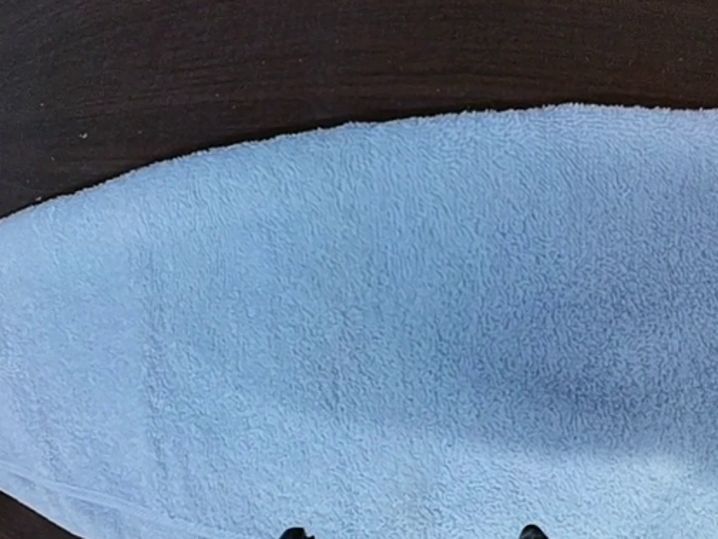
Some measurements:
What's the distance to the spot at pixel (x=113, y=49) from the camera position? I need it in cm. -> Roughly 20.8 centimeters.
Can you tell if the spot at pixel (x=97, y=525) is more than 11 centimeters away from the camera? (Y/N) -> Y.
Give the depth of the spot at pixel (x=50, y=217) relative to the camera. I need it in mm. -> Roughly 212 millimeters.
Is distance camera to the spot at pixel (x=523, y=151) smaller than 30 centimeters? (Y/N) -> Y.
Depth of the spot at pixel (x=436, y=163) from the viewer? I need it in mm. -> Roughly 146 millimeters.
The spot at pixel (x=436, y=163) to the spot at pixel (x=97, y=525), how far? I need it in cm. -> Roughly 23.7 centimeters.
